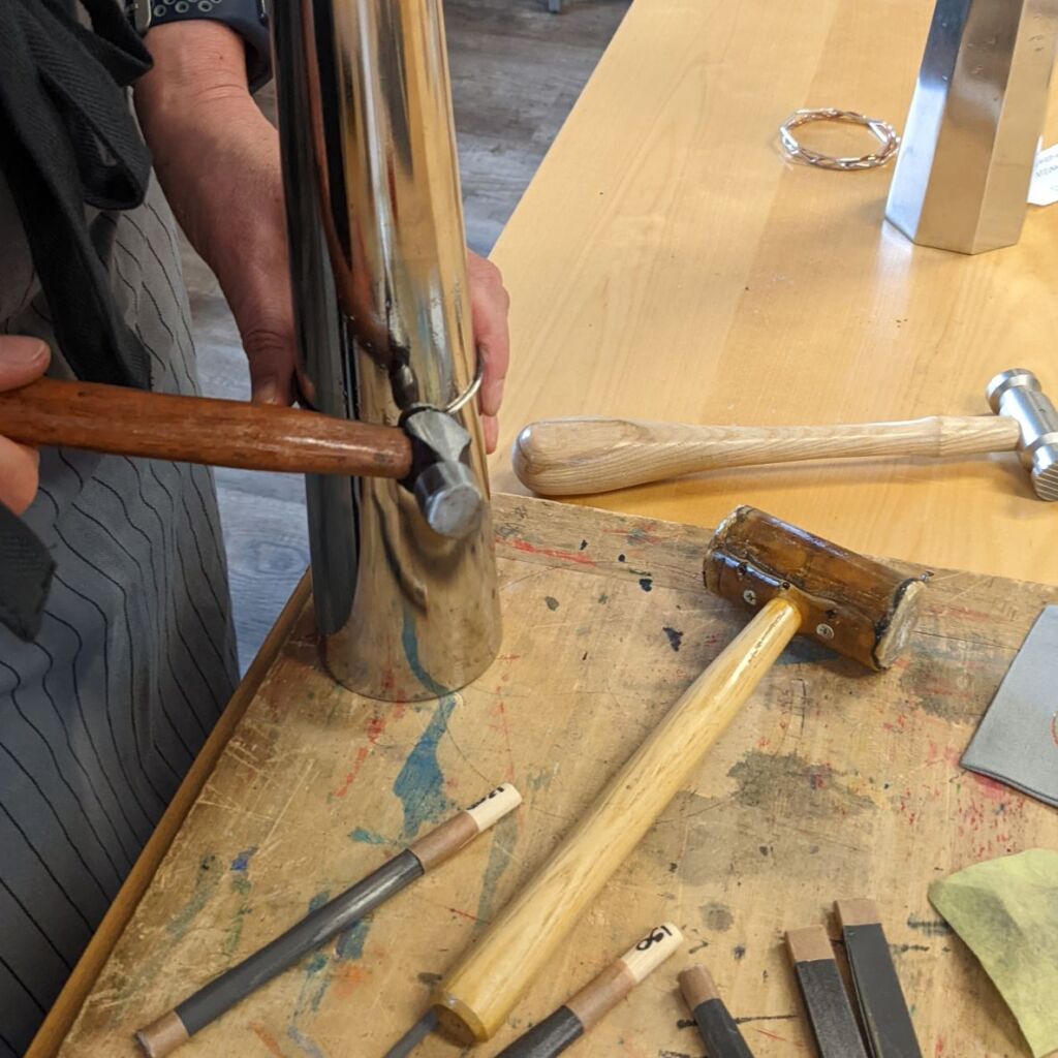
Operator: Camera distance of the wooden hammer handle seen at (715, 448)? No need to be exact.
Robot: 842 millimetres
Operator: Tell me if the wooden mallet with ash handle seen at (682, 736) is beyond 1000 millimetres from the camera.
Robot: no
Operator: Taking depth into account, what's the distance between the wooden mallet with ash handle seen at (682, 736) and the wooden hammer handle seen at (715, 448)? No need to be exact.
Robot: 173 millimetres
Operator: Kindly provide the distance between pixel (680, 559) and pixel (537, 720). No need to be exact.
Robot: 108 millimetres
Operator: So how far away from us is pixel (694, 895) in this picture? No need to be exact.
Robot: 692 millimetres
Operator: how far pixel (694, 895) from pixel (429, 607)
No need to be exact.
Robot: 151 millimetres
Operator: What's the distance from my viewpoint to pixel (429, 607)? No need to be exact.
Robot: 729 millimetres
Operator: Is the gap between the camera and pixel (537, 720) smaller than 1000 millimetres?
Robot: yes
